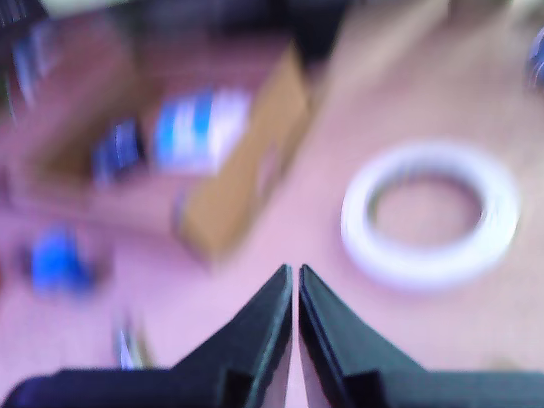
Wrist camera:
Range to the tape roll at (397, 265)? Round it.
30 centimeters.
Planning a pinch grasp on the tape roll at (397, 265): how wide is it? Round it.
12 centimeters.
